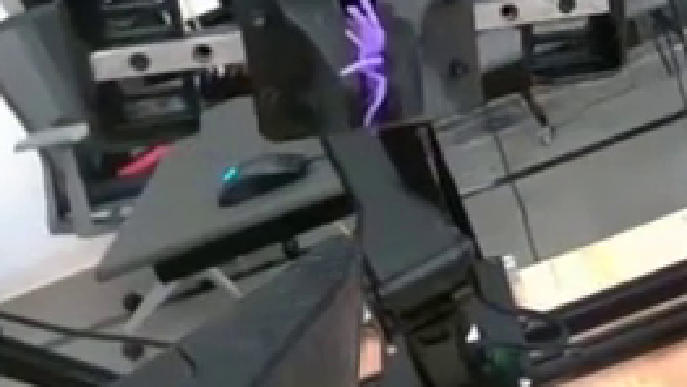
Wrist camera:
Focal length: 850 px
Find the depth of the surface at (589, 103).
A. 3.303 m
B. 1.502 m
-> A.
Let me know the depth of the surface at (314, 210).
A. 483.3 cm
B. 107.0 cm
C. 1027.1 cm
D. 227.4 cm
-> B.
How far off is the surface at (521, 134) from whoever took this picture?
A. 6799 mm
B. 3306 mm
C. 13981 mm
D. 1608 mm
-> B.
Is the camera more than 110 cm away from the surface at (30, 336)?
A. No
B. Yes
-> A.
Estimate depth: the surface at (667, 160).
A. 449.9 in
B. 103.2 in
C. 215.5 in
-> B.
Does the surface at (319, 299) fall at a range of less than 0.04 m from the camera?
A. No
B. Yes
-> A.
